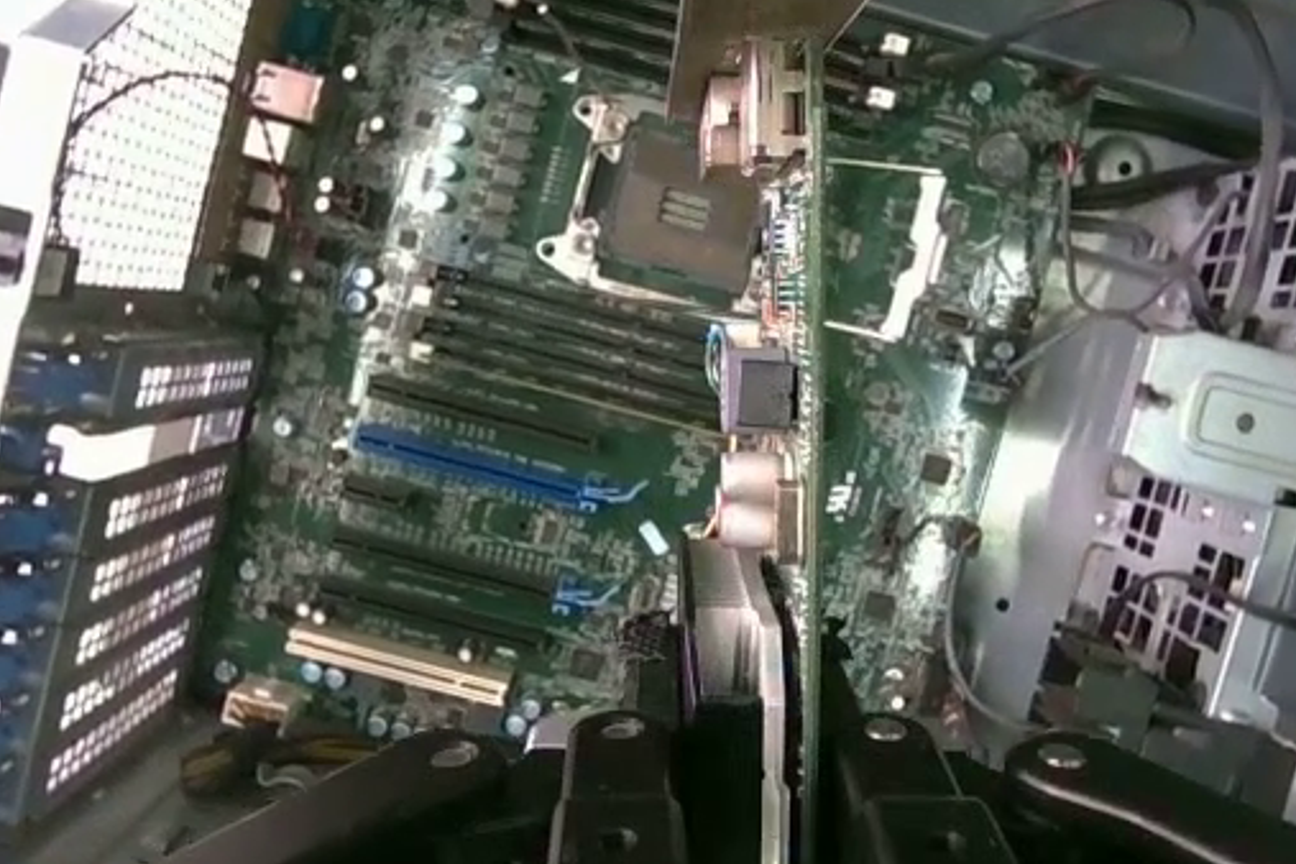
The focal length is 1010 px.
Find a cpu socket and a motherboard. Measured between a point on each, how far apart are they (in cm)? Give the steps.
Cpu socket: pixel (660, 233), depth: about 38.7 cm
Motherboard: pixel (507, 274), depth: about 38.8 cm
Gap in the image plane: about 6.1 cm
Depth gap = 38.8 - 38.7 = 0.1 cm
Straight-line distance = sqrt(gap in the image plane^2 + depth gap^2) = sqrt(6.1^2 + 0.1^2) = 6.1 cm
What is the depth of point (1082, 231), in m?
0.404
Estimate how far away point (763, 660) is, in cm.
12.1
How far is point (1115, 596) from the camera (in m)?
0.399
